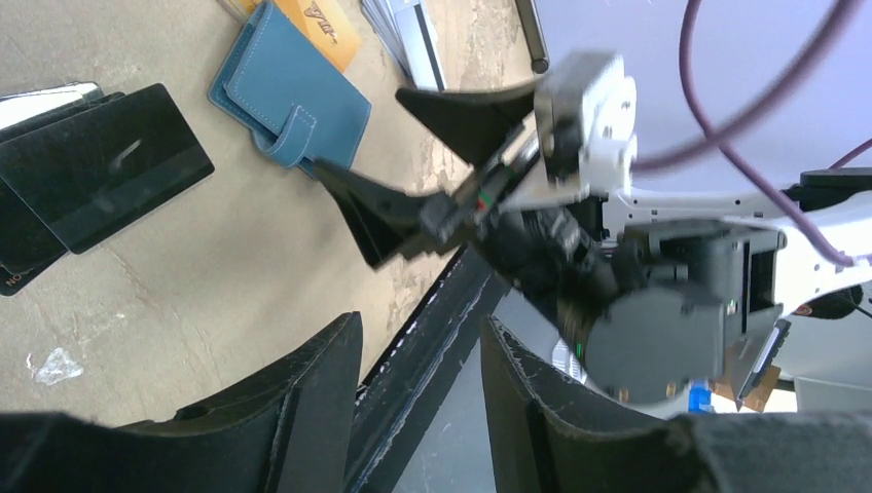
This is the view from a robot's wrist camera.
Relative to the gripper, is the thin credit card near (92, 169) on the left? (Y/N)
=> Y
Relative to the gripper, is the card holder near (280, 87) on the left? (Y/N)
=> Y
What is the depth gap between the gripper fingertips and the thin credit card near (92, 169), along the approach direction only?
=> 9 cm
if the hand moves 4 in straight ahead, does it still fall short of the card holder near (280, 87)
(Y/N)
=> Y
